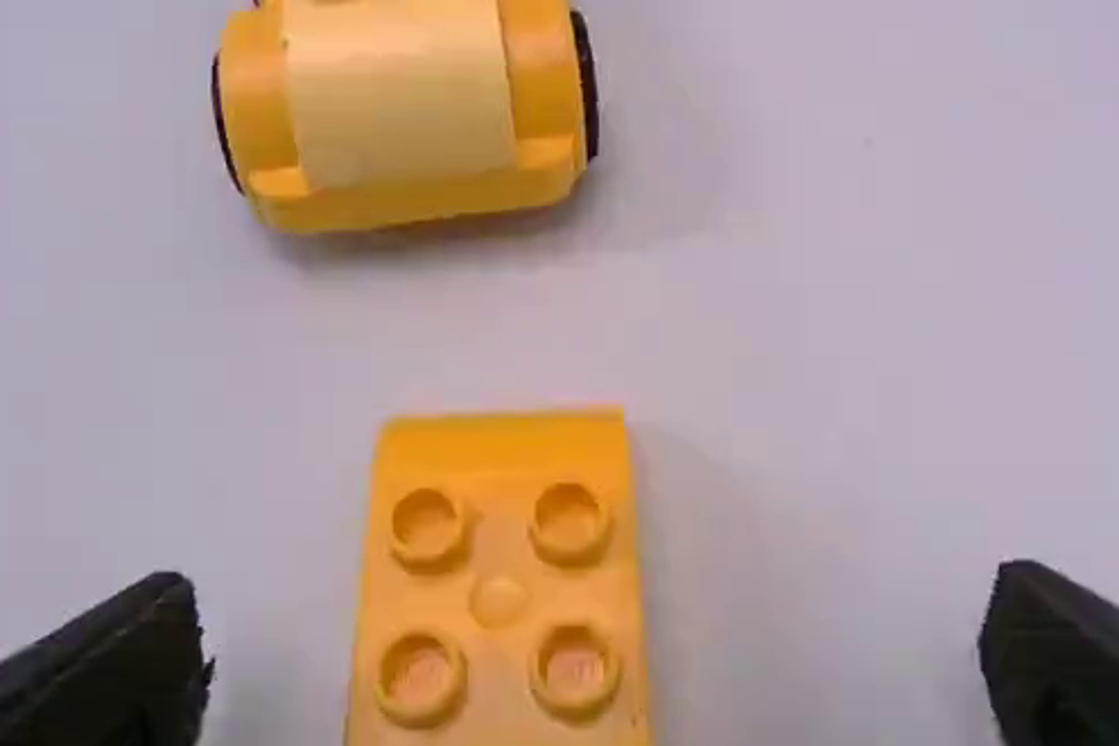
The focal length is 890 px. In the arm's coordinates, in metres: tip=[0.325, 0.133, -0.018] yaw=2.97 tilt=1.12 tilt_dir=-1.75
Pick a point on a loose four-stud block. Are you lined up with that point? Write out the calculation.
Loose four-stud block: pixel (500, 647)
Spot straight below the gripper: (596, 618)
Gap right in the image ~ -0.010 m
Gap up in the image ~ -0.004 m
Image right, in the arm's axes = (cos(yaw), sin(yaw)) = (cos(2.97), sin(2.97)) = (-0.985, 0.171)
Image up, in the arm's axes = (-sin(yaw), cos(yaw)) = (-0.171, -0.985)
Move = gap right * image right + gap up * image up = -0.010 * (-0.985, 0.171) + (-0.004) * (-0.171, -0.985) = (0.011, 0.002) m
Goal = tip + move = (0.325, 0.133) + (0.011, 0.002) = (0.336, 0.135) m
Distance to move = sqrt(0.011**2 + 0.002**2) = 0.011 m
Lined up (within 0.02 m)? 0.011 < 0.02, so yes
